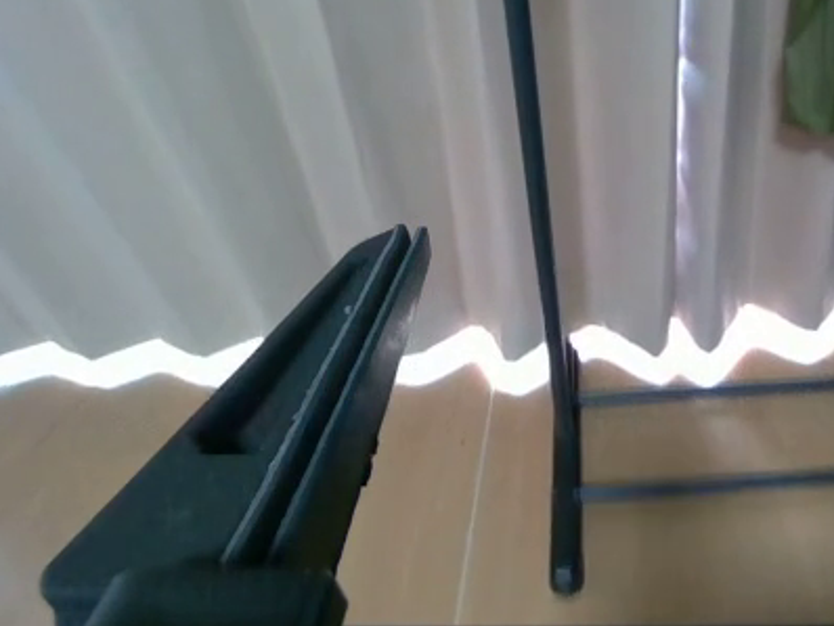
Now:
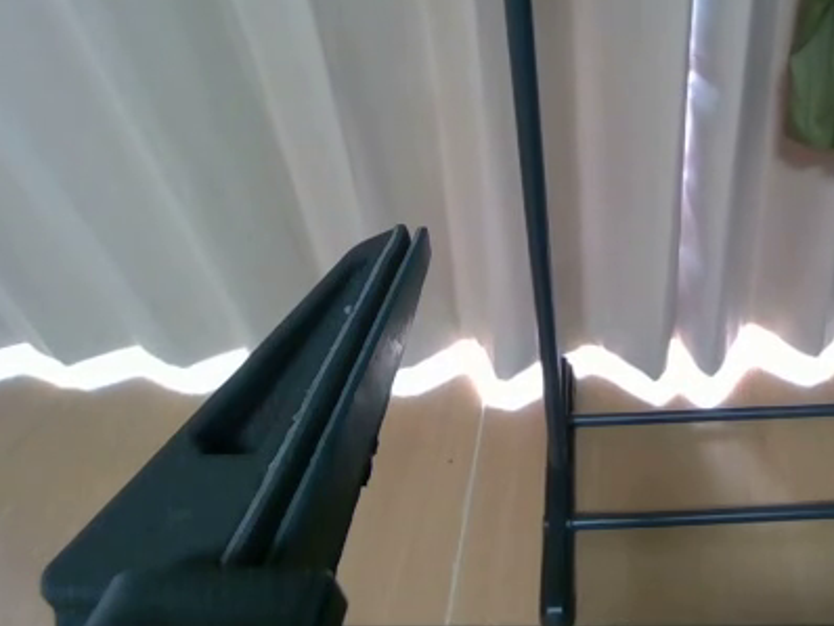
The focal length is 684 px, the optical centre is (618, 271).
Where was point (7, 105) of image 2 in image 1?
[37, 107]
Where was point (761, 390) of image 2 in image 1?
[761, 368]
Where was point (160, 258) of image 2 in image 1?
[180, 251]
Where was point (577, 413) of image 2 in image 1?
[582, 394]
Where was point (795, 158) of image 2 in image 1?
[789, 142]
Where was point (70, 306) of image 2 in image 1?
[95, 301]
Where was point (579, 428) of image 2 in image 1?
[584, 408]
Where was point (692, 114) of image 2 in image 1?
[683, 100]
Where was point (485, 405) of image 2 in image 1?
[493, 389]
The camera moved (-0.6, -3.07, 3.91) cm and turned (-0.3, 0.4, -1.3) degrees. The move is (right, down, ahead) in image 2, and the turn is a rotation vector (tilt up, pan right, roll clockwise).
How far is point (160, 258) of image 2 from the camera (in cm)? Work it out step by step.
Same point in image 1: (180, 251)
Lens distortion: small
With the camera's turn undone = (180, 251) rotated by (0.3, -0.4, 1.3) degrees = (174, 237)
Parallax in y = 237 - 258 = -21 px
Pixels from centre = 237 - 271 = -34 px
Depth = (focal length × move down - pixels from centre × move ahead) / parallax = (684 × (-3.07) - (-34) × 3.91) / (-21) = (-2099.88 - (-132.94)) / (-21) = -1966.94 / (-21) = 93.7 cm
